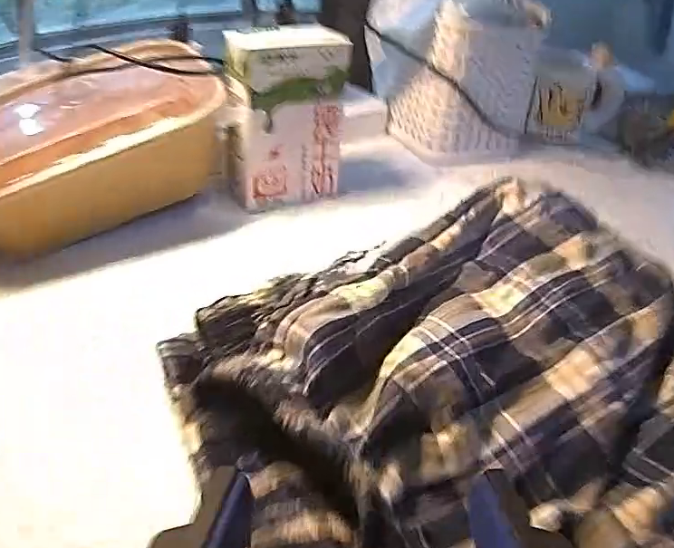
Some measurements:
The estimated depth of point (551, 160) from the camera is 453 mm.
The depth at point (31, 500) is 175 mm.
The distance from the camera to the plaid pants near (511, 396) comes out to 173 mm.
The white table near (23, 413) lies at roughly 206 mm from the camera.
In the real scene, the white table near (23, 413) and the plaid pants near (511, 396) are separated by 196 mm, point to point.
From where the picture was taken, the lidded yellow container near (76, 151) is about 275 mm away.
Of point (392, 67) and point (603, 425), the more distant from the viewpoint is point (392, 67).
